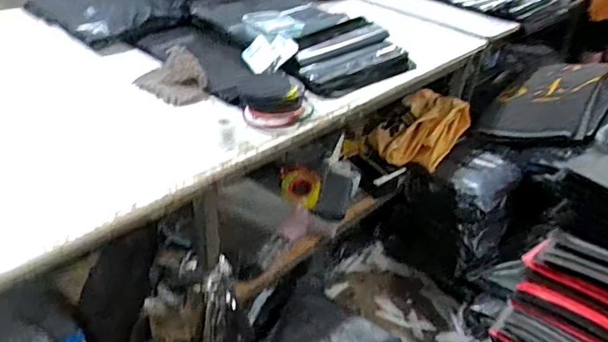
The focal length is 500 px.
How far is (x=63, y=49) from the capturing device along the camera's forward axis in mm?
1424

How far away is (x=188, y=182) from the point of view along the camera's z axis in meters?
0.980

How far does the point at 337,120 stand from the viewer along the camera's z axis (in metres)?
1.240

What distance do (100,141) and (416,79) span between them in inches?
35.86

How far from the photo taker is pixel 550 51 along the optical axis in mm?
2386

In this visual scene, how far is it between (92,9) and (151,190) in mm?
782

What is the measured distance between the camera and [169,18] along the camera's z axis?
155.4 centimetres

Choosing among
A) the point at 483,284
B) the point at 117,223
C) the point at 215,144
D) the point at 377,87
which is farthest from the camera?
the point at 483,284

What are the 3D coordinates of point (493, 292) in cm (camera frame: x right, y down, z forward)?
(62.8, 40.2, 163.5)

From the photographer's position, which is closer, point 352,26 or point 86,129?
point 86,129

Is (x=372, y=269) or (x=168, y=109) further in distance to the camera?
(x=372, y=269)

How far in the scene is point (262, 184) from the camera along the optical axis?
1.401 meters

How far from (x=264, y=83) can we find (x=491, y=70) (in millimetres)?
1112

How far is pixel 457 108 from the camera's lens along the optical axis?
5.654ft

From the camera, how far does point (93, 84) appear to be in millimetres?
1288

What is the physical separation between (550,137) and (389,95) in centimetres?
65.3

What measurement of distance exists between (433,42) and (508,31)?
0.289 m

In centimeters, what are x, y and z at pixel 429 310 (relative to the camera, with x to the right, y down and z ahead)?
(43.4, 48.4, 170.6)

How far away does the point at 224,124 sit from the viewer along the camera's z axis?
1.051m

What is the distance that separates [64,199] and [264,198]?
1.879 ft

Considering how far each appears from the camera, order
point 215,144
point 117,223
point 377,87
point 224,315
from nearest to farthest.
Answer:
point 117,223 < point 215,144 < point 224,315 < point 377,87

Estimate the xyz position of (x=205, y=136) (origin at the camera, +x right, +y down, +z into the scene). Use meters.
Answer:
(-0.221, -0.077, 1.117)

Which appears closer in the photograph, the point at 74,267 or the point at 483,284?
the point at 74,267
